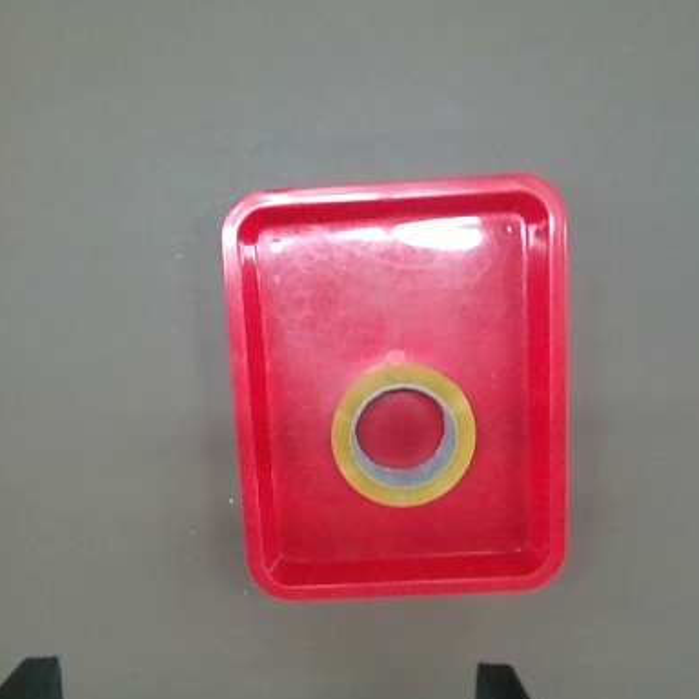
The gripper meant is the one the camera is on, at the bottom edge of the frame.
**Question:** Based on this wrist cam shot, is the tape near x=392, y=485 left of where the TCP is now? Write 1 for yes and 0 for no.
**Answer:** 0

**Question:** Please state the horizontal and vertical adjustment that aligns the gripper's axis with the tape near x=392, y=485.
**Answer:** 7.0 cm to the right / 3.4 cm down

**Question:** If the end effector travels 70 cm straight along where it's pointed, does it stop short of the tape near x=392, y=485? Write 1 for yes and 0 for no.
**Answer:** 0

